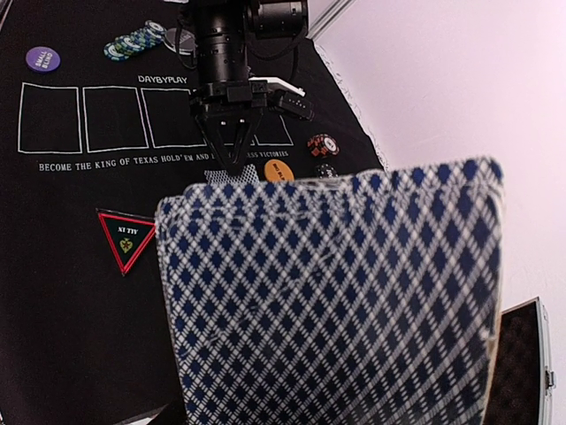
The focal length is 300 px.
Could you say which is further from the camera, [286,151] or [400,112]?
[400,112]

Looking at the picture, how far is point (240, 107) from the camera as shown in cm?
29.8

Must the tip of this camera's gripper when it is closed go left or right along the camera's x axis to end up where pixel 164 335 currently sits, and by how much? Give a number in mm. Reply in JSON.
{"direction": "left", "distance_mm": 109}

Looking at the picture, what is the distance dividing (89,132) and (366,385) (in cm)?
33.3

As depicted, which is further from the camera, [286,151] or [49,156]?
[286,151]

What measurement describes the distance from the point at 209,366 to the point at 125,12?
52.2cm

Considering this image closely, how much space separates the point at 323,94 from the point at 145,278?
0.514 metres

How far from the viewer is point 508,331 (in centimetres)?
24.0

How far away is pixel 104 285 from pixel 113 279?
0.034 ft

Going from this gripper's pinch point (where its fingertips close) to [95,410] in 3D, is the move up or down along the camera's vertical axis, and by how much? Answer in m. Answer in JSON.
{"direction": "down", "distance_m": 0.108}

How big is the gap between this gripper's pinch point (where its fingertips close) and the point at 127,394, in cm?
19.6

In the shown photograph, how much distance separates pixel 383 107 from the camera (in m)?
0.646

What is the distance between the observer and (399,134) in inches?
24.66

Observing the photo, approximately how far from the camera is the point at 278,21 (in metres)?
0.266

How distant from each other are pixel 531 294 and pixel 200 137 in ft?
2.101

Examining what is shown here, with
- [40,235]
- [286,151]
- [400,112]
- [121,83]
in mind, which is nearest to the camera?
[40,235]

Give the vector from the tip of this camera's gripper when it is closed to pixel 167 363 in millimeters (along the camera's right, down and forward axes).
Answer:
(-105, 82, 137)

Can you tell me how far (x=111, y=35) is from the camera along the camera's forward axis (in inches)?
13.07

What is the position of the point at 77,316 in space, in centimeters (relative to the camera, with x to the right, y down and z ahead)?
(-17.2, 8.7, 19.8)

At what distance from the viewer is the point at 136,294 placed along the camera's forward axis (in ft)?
0.790

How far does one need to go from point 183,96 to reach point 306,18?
0.194 m

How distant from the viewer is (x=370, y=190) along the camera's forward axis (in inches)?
2.00

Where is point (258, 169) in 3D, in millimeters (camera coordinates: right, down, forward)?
(-35, -55, 397)

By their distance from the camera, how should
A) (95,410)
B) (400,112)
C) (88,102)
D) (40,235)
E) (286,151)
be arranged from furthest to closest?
1. (400,112)
2. (286,151)
3. (88,102)
4. (40,235)
5. (95,410)

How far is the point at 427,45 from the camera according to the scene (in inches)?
21.24

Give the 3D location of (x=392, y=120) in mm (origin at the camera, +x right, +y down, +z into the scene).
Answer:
(243, -204, 633)

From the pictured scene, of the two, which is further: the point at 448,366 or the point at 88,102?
the point at 88,102
